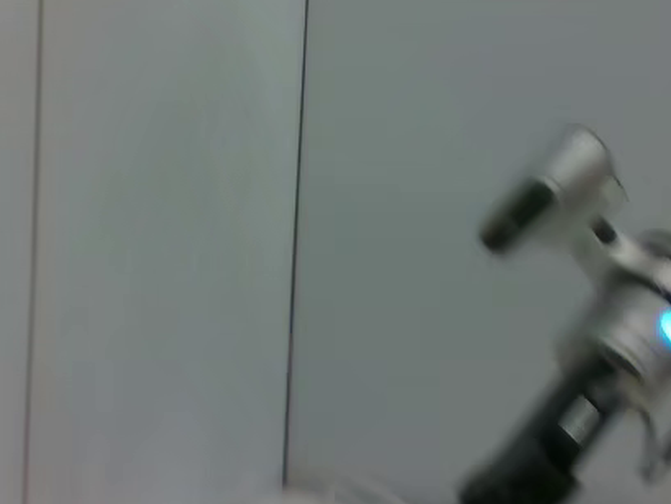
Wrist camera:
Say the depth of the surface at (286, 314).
About 96.1 cm from the camera.
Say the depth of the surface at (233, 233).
About 84.3 cm from the camera.
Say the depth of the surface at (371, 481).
About 97.0 cm from the camera.
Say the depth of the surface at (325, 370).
About 97.7 cm from the camera.
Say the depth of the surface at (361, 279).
About 95.6 cm from the camera.
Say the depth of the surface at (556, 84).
About 87.4 cm from the camera.
